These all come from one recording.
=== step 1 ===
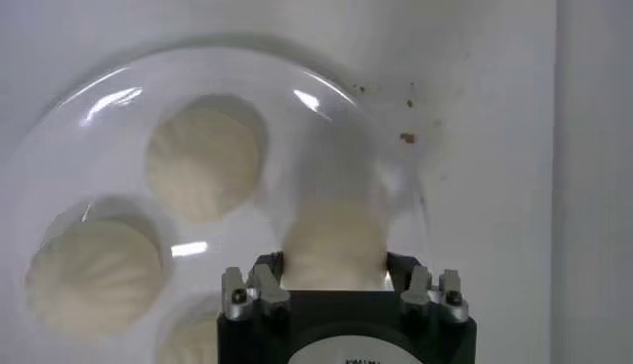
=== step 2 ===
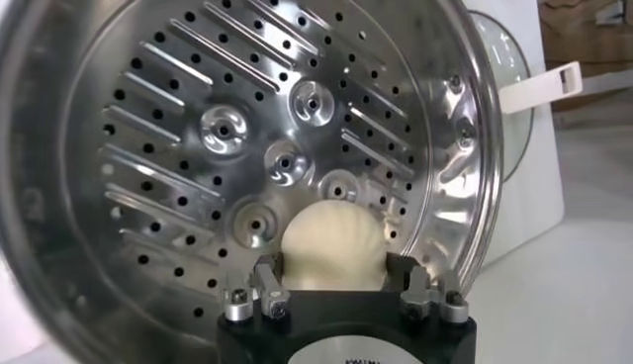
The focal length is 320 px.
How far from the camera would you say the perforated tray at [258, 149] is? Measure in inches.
9.4

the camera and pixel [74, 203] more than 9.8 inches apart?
Nope.

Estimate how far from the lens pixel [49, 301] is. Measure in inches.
5.6

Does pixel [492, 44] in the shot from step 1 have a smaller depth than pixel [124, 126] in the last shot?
Nope.

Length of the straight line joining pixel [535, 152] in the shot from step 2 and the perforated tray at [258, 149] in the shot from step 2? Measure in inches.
21.9

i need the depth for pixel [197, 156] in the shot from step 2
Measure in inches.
8.7

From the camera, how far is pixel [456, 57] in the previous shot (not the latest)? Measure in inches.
12.1

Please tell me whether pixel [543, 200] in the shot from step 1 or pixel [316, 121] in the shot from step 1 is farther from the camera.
pixel [543, 200] in the shot from step 1

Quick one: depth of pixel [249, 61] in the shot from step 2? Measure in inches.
9.2

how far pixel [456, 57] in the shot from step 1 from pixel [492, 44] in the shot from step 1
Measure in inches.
1.6

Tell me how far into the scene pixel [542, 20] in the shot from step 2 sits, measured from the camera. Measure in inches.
63.5

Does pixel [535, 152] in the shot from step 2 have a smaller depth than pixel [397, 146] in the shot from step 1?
Nope.

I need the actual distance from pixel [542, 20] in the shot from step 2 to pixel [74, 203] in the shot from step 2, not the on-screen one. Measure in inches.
81.8

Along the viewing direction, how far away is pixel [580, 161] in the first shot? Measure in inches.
13.0

